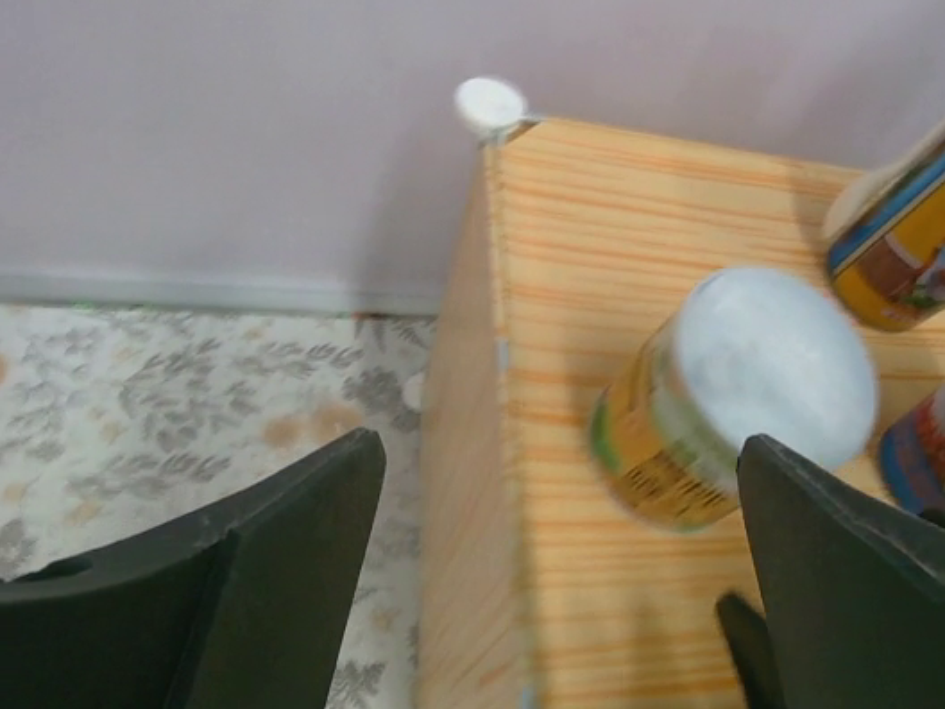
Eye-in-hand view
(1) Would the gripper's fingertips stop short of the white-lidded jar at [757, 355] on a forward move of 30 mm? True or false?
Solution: true
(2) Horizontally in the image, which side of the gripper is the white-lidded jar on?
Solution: right
